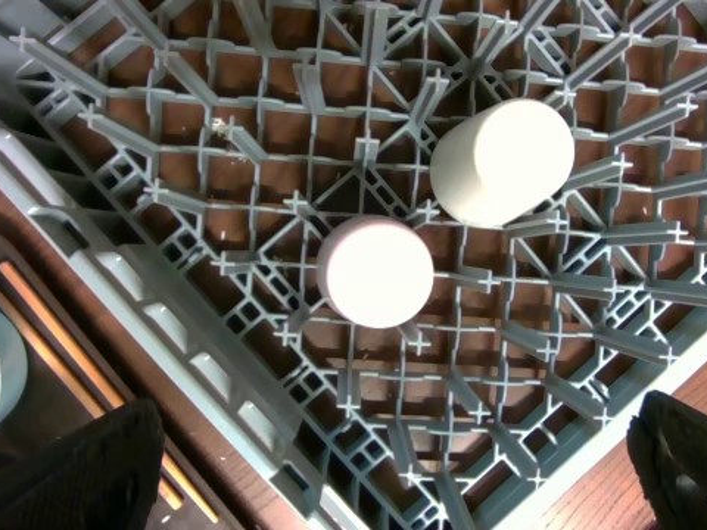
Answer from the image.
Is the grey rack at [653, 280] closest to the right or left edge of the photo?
right
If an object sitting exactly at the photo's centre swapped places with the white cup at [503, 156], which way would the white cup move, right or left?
left
